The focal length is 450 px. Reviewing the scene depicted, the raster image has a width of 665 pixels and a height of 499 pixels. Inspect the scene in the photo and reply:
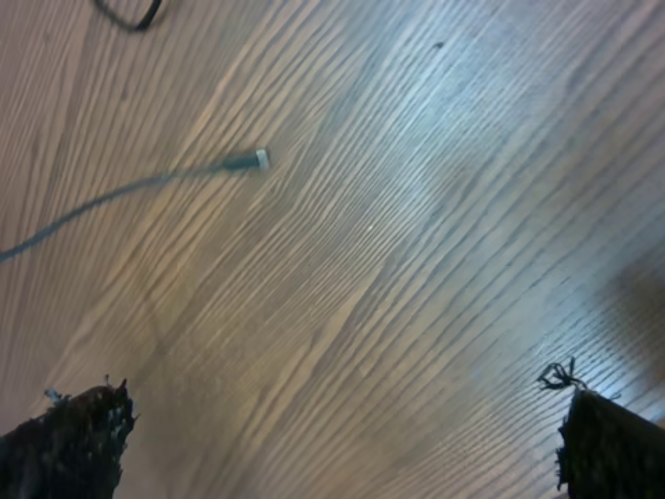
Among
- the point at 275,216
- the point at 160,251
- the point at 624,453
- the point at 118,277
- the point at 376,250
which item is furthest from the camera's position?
the point at 118,277

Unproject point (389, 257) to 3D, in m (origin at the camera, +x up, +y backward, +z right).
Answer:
(-0.005, -0.294, 0.038)

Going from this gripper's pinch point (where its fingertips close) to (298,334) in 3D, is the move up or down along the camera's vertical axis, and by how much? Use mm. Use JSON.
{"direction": "down", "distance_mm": 29}

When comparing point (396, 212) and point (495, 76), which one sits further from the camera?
point (396, 212)

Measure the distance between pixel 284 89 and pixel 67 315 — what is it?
30.9cm

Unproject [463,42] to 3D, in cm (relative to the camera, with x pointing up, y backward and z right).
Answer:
(11.4, -24.2, 7.2)

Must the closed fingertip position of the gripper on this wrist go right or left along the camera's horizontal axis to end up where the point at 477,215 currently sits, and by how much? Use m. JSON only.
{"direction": "right", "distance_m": 0.083}

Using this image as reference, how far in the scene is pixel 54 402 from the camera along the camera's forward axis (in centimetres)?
47.8

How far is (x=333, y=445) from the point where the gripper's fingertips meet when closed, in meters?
0.29

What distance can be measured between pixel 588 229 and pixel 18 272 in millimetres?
487

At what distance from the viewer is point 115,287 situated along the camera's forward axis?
1.302ft

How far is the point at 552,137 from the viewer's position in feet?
0.78

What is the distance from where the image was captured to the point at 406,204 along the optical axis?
279 millimetres

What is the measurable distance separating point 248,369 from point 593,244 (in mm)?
265

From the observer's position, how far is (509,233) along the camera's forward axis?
0.26 m

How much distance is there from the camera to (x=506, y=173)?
25.2 centimetres

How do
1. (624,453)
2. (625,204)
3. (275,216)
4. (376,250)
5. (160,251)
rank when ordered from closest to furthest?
(624,453) → (625,204) → (376,250) → (275,216) → (160,251)

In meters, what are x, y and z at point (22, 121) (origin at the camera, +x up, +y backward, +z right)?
(0.108, -0.383, -0.259)

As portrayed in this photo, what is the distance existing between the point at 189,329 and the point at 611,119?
0.33 meters

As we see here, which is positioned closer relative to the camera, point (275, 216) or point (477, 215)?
point (477, 215)

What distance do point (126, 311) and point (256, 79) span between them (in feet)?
0.77

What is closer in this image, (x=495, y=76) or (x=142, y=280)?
(x=495, y=76)

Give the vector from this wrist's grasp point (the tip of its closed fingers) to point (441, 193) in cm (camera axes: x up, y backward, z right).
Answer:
(6.8, -17.4, 6.2)

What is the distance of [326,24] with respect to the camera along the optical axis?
0.27m

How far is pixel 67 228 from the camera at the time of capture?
0.40 metres

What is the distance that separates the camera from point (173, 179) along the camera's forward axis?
34.1 centimetres

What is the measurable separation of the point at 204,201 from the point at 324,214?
3.81 inches
